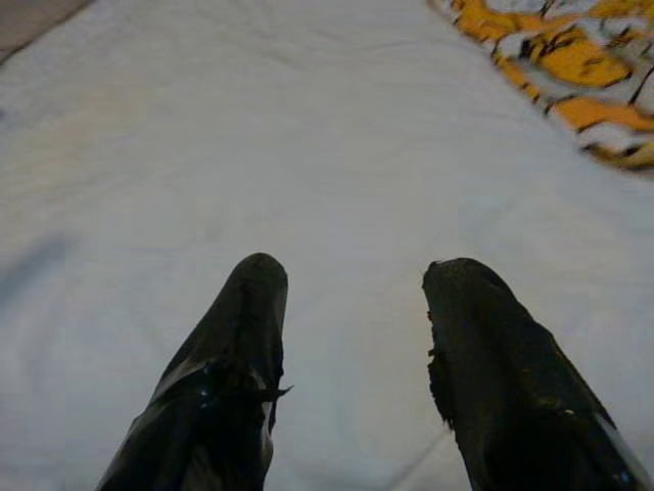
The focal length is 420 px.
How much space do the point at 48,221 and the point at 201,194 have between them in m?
0.15

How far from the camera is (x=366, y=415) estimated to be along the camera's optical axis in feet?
0.88

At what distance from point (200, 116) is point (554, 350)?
1.772 ft

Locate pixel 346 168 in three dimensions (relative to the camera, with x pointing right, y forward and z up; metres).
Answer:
(0.017, 0.433, 0.076)

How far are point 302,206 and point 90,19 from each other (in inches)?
32.46

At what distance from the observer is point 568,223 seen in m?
0.36

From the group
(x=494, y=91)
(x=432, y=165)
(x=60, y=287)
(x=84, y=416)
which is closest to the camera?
(x=84, y=416)

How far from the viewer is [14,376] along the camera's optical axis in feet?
0.94

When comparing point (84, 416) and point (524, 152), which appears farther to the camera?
point (524, 152)

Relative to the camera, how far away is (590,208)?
0.37m

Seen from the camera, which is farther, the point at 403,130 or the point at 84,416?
the point at 403,130

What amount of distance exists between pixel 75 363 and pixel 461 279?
30.2 cm

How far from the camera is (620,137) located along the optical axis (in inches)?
16.70

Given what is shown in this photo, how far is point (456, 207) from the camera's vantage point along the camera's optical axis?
38.0cm

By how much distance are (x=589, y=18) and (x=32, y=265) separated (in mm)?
803

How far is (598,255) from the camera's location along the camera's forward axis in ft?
1.09

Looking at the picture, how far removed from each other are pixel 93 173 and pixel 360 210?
0.988ft

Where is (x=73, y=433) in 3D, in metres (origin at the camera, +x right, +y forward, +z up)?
(-0.170, 0.269, -0.126)

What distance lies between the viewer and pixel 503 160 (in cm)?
42.6

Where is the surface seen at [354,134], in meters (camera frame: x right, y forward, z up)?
(0.027, 0.480, 0.124)

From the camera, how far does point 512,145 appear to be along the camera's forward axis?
442 mm

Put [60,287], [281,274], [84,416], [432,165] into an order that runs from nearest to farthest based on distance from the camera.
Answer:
1. [281,274]
2. [84,416]
3. [60,287]
4. [432,165]

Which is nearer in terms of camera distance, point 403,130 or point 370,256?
point 370,256
